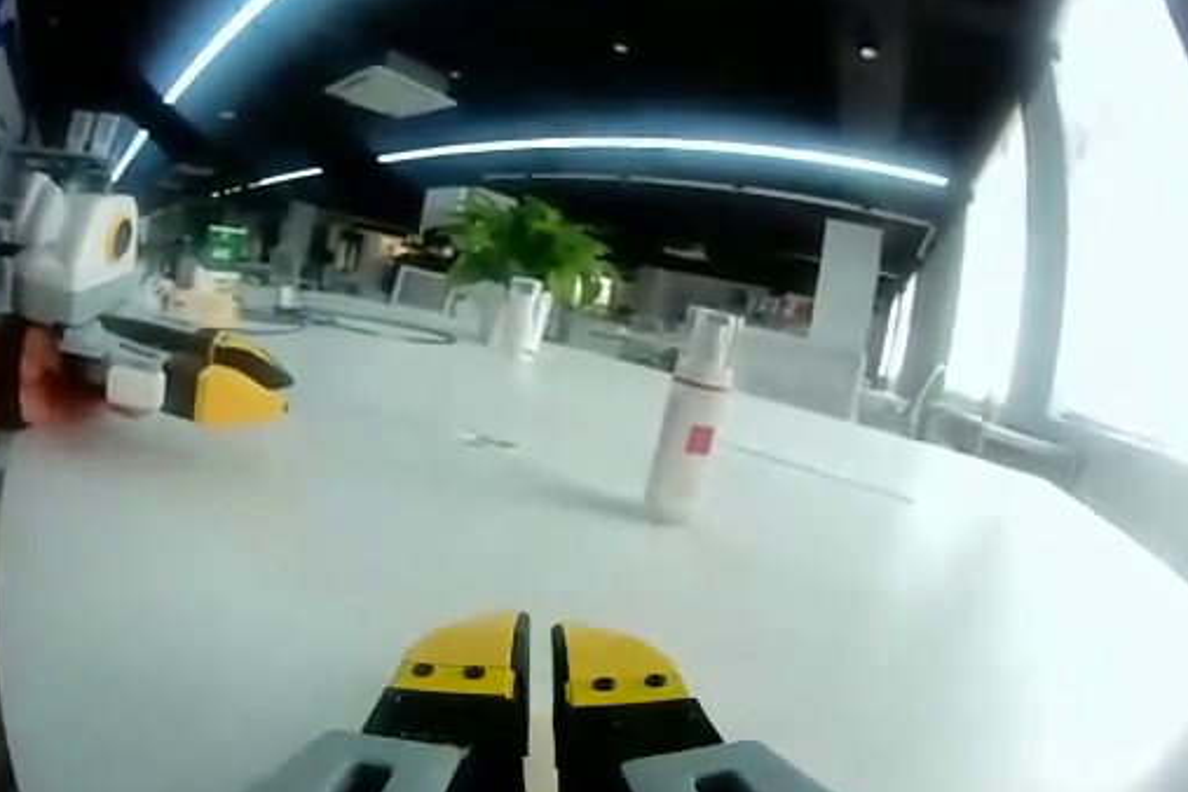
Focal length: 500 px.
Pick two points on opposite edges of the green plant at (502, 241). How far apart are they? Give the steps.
Physical size: about 33.7 cm
Edges: (445, 230), (606, 263)
Apparent size = sqrt((606 - 445)^2 + (263 - 230)^2) = 164 px
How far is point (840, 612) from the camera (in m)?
0.19
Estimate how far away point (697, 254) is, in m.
4.74
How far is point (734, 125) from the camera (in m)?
3.14
